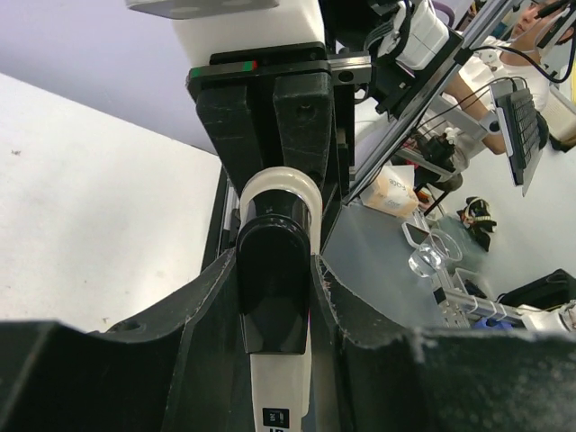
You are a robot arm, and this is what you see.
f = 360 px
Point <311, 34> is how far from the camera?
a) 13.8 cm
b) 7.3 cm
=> a
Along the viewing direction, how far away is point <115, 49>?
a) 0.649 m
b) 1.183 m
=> a
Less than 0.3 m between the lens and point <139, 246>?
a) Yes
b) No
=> b
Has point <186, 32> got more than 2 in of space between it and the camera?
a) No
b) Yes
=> b
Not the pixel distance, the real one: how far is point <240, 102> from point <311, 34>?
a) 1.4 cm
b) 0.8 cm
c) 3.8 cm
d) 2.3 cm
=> c
